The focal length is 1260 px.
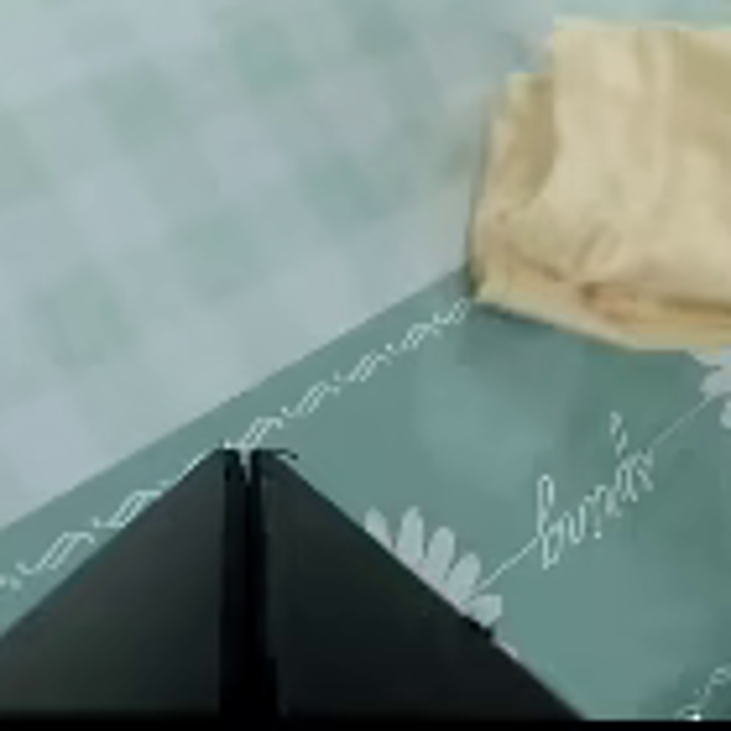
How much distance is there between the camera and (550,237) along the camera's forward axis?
61.9 centimetres

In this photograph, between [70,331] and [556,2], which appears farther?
[556,2]

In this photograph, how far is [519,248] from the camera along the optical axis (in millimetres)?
628

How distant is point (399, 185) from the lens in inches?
24.39

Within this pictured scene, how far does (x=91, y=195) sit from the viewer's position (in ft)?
1.712

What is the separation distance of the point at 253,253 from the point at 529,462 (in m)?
0.173

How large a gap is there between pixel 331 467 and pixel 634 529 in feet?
0.592

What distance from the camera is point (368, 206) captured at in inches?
23.82

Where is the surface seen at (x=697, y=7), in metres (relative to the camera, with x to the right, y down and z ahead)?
(0.208, -0.225, 0.797)

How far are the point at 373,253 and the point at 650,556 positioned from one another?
0.209m

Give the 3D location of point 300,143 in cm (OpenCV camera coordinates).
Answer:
(-3.1, -10.6, 59.2)

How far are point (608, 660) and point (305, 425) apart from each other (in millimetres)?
190

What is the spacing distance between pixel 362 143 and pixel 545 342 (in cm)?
14.0

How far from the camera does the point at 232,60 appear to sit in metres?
0.584

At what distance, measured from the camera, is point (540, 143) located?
66.1 cm

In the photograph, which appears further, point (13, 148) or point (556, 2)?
point (556, 2)

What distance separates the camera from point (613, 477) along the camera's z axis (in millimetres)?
651

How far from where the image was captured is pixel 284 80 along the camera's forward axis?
1.960ft

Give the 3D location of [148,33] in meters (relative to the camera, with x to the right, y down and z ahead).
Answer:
(-0.099, -0.152, 0.561)

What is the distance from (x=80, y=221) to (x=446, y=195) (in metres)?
0.200
